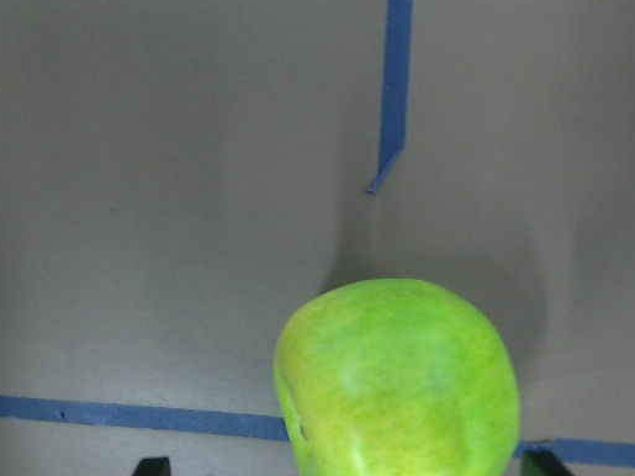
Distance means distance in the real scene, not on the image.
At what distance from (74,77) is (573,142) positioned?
201 millimetres

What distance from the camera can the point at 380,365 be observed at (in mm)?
169

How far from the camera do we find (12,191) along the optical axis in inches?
9.54

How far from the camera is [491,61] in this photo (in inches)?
8.77

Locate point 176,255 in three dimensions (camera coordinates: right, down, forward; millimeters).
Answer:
(-59, 7, 237)

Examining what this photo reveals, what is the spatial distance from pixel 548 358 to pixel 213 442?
14.1 centimetres

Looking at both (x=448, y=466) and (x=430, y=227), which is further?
(x=430, y=227)

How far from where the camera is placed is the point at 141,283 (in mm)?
239

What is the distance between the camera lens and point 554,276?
0.737 ft

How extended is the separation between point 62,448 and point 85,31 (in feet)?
0.587

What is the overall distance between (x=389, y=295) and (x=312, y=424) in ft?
0.155

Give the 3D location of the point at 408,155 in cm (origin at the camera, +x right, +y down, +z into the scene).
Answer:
(3.6, -3.2, 22.7)

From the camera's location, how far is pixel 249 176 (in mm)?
233

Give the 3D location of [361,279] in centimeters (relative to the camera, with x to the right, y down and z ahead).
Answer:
(1.8, 1.7, 23.1)

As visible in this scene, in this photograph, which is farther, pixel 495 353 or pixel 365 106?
pixel 365 106

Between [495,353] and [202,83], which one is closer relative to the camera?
[495,353]

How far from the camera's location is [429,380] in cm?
16.9

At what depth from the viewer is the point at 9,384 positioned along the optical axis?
0.247 m

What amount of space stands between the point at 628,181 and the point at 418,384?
0.120 m

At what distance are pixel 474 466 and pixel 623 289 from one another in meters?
0.101

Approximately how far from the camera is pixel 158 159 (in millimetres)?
236
